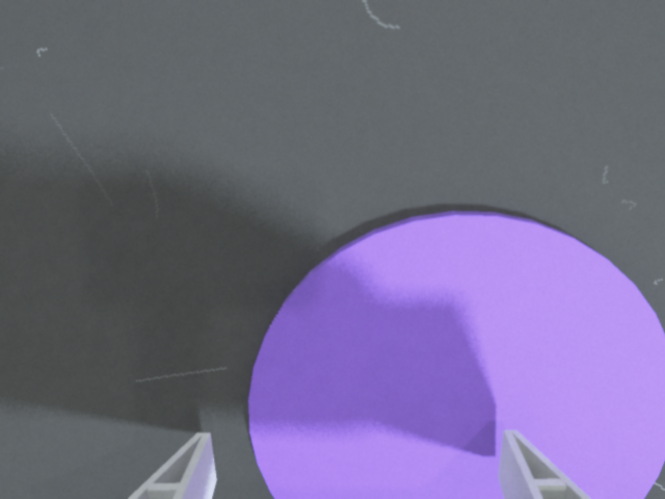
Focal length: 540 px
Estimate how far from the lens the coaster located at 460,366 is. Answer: 0.114 m
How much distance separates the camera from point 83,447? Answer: 0.131 m
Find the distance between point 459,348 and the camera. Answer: 0.113 m
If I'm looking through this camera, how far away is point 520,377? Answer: 0.113 m
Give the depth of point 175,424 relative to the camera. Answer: 0.128 m
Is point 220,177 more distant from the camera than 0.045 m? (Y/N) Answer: Y
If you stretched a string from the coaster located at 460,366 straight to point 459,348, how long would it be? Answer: 0.004 m
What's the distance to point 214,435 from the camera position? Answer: 0.128 m
